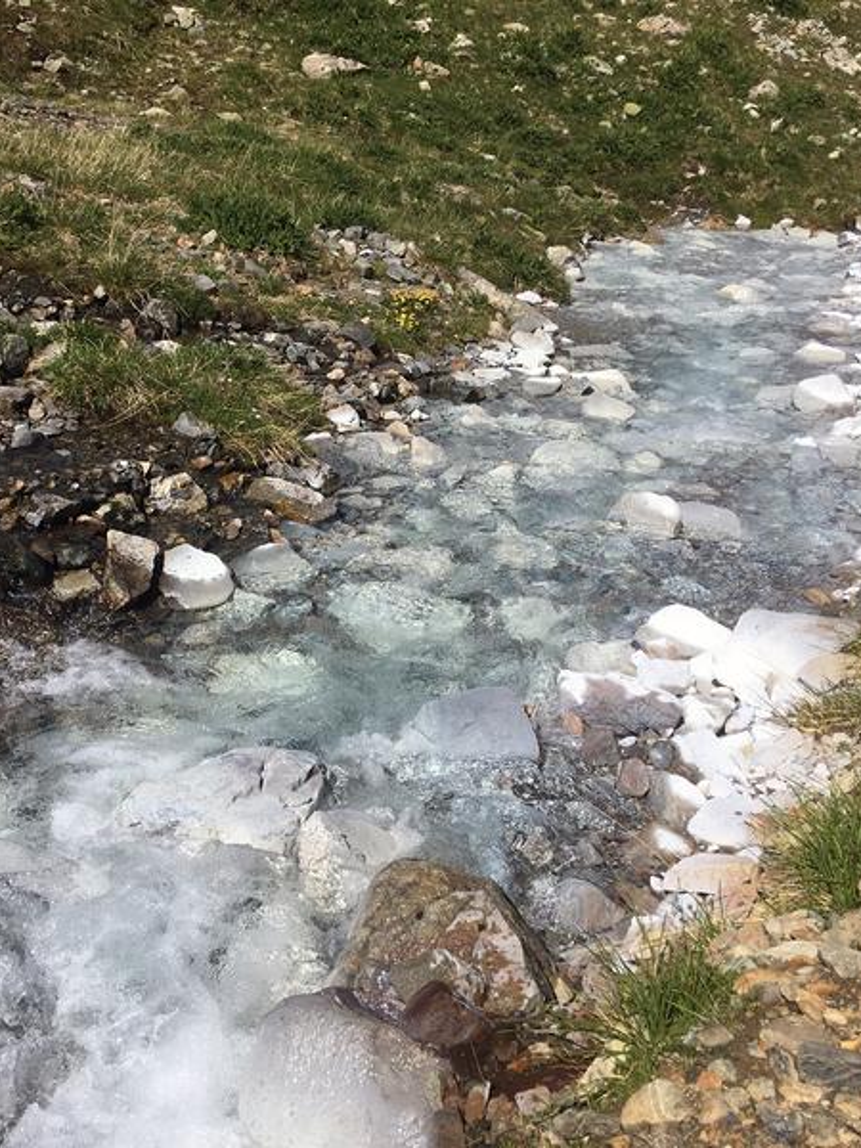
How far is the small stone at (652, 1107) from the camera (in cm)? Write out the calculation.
Edges: (619, 1113), (693, 1106)
Real span ≈ 23.6 cm
Apparent span = sqrt((693 - 619)^2 + (1113 - 1106)^2) = 74 px
Focal length ≈ 1130 px
Distance = focal length * real span / apparent span = 1130 * 23.6 / 74 = 360.4 cm
